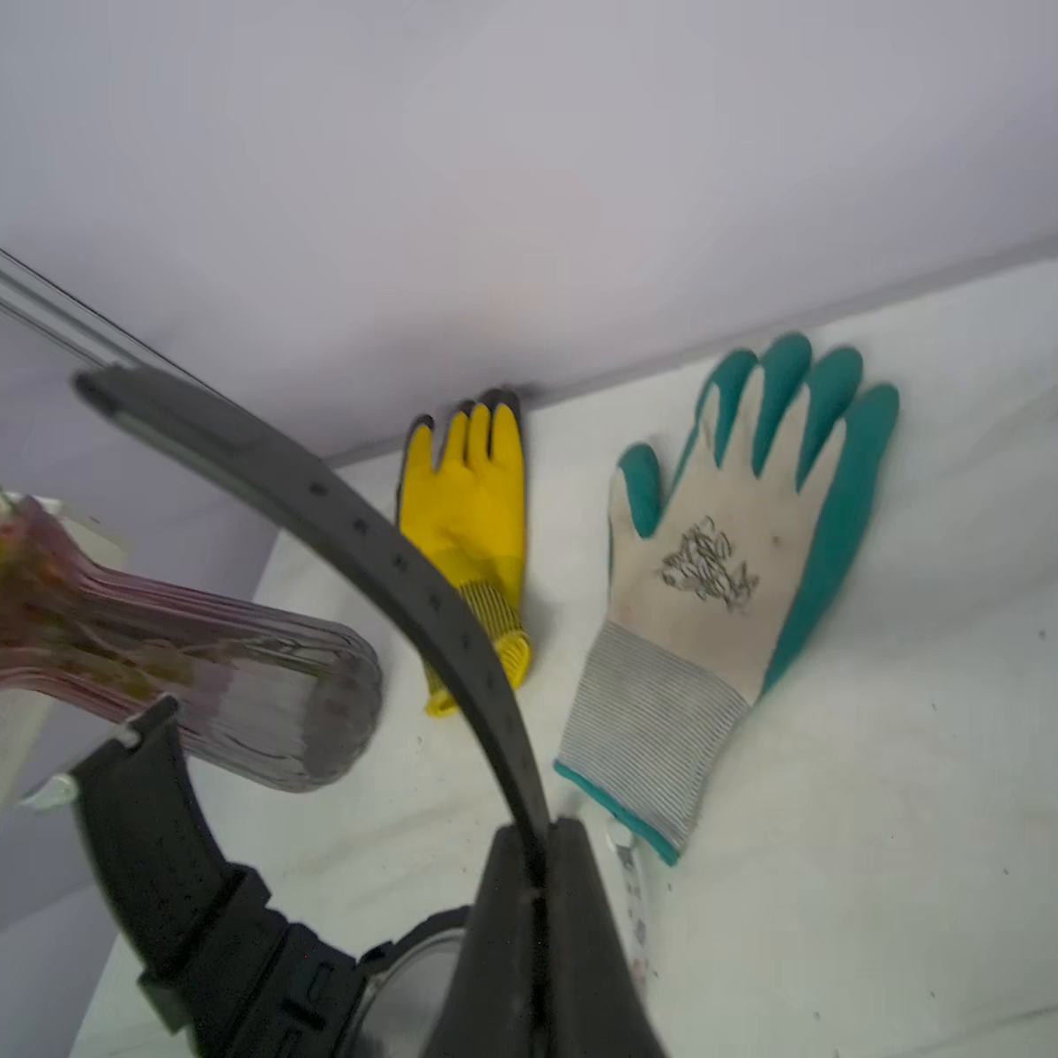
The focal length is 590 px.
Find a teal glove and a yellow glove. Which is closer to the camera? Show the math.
Teal glove: at (729, 556), depth ≈ 26.5 cm
Yellow glove: at (465, 501), depth ≈ 39.3 cm
Compare the depths: 26.5 < 39.3
Closer: teal glove
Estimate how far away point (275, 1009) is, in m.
0.116
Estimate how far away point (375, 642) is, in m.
0.426
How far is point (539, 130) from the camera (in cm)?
28.8
